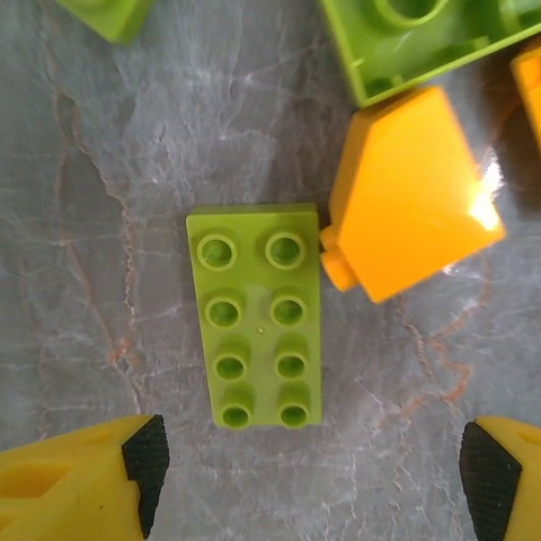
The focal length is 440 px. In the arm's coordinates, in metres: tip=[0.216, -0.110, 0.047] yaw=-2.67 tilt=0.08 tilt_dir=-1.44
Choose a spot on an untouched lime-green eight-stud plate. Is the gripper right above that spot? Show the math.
Untouched lime-green eight-stud plate: pixel (255, 315)
Going straight down, the gripper lands at: (312, 363)
Gap right in the picture ≈ -0.014 m
Gap up in the picture ≈ 0.014 m
Picture right, in the arm's axes = (cos(yaw), sin(yaw)) = (cos(-2.67), sin(-2.67)) = (-0.891, -0.454)
Picture up, in the arm's axes = (-sin(yaw), cos(yaw)) = (0.454, -0.891)
Move = gap right × picture right + gap up × picture up = -0.014 × (-0.891, -0.454) + 0.014 × (0.454, -0.891) = (0.019, -0.006) m
Goal = tip + move = (0.216, -0.110) + (0.019, -0.006) = (0.235, -0.116) m
Distance to move = √(0.019² + (-0.006)²) = 0.01992 m
Lined up (within 0.02 m)? 0.01992 < 0.02, so yes
